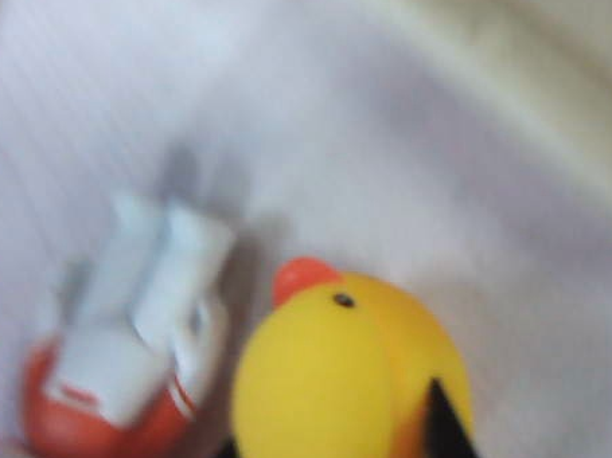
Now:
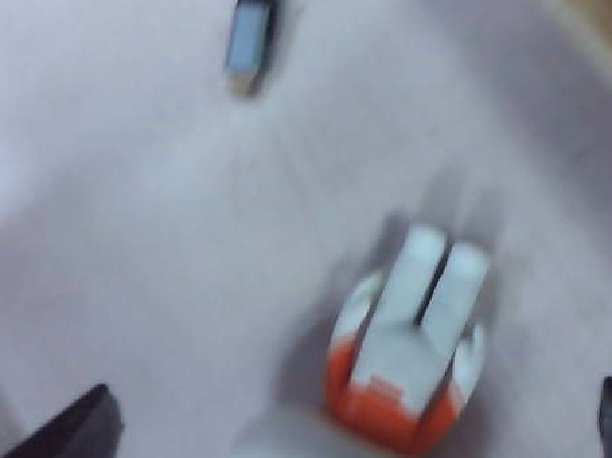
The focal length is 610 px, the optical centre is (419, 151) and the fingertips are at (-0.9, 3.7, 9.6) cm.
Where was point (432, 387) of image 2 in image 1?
[146, 385]
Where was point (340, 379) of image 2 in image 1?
[37, 387]
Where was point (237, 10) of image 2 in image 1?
out of view
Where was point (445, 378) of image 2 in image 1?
[169, 371]
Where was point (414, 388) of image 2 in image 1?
[116, 391]
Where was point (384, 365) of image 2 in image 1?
[79, 368]
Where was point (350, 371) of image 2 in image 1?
[48, 377]
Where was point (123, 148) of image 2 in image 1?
out of view
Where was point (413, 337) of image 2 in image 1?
[119, 331]
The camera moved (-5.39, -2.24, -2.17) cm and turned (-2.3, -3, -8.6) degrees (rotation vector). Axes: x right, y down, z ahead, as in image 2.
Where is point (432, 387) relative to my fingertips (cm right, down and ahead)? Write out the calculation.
In image 1: (146, 385)
Lens distortion: small
With the camera's turn undone = (146, 385) rotated by (2.3, 3, 8.6) degrees = (158, 313)
Shift in x = 158 - 432 = -274 px
Pixels from centre = 158 - 419 = -261 px
Depth = (focal length × move right - pixels from centre × move ahead) / shift = (610 × (-5.39) - (-261) × (-2.17)) / (-274) = (-3287.9 - 566.37) / (-274) = -3854.27 / (-274) = 14.1 cm
Right of the camera = (x - centre x) × depth / focal length = (432 - 419) × 14.1 / 610 = 0.3 cm
Down from the camera = (y - centre y) × depth / focal length = (387 - 151) × 14.1 / 610 = 5.5 cm
Offset = (right, down, depth) - fingertips = (0.3, 5.5, 14.1) - (-0.9, 3.7, 9.6) = (1.2, 1.8, 4.5) cm
If I closed now, would that point be between the fingertips? no
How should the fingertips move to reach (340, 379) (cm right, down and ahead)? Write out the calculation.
In image 1: (37, 387)
Lens distortion: small
With the camera's turn undone = (37, 387) rotated by (2.3, 3, 8.6) degrees = (57, 298)
Shift in x = 57 - 340 = -283 px
Pixels from centre = 57 - 419 = -362 px
Depth = (focal length × move right - pixels from centre × move ahead) / shift = (610 × (-5.39) - (-362) × (-2.17)) / (-283) = (-3287.9 - 785.54) / (-283) = -4073.44 / (-283) = 14.4 cm
Right of the camera = (x - centre x) × depth / focal length = (340 - 419) × 14.4 / 610 = -1.9 cm
Down from the camera = (y - centre y) × depth / focal length = (379 - 151) × 14.4 / 610 = 5.4 cm
Offset = (right, down, depth) - fingertips = (-1.9, 5.4, 14.4) - (-0.9, 3.7, 9.6) = (-1.0, 1.7, 4.8) cm
If I closed now, would that point be between the fingertips? no
